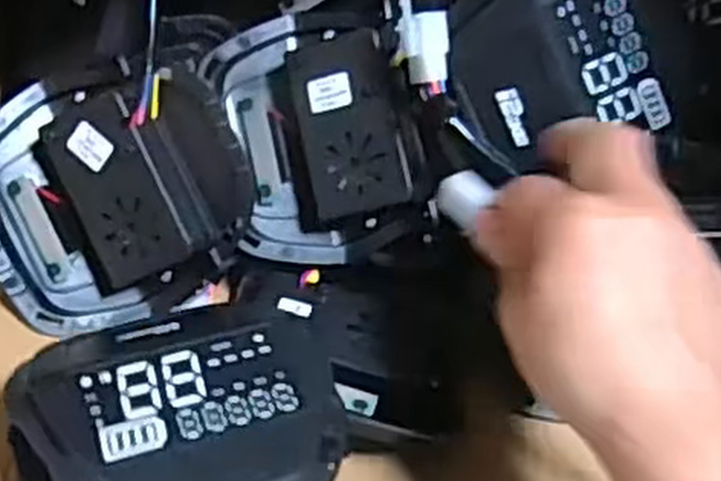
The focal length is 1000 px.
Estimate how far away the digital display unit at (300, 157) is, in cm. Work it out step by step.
Endpoints: (289, 14), (347, 265)
True size ≈ 12.9 cm
Size in the image = sqrt((347 - 289)^2 + (265 - 14)^2) = 258 px
Distance from the camera = focal length * true size / size in the image = 1000 * 12.9 / 258 = 50.0 cm
